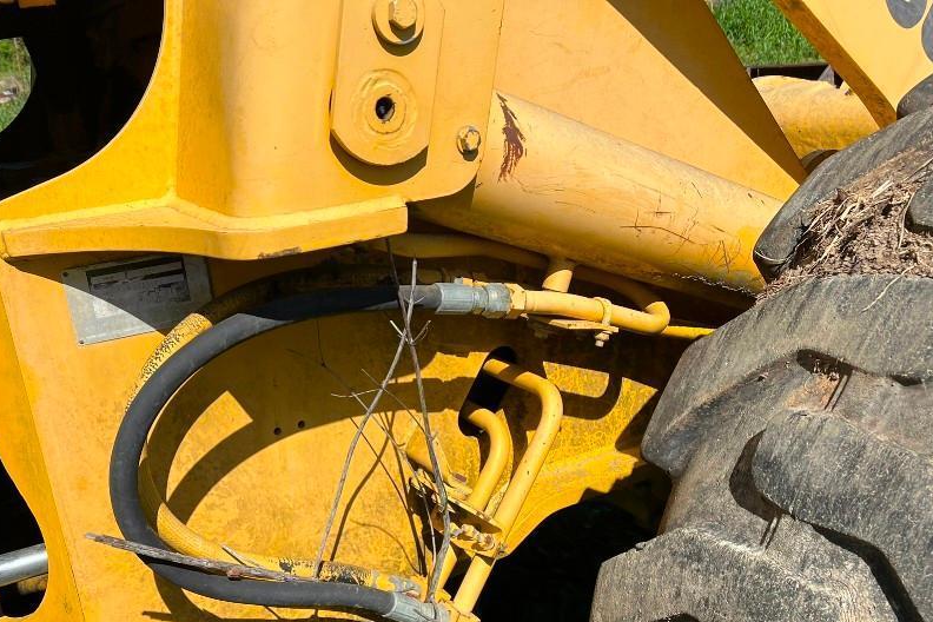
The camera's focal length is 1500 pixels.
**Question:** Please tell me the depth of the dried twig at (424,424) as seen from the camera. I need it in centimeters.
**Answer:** Around 196.5 cm.

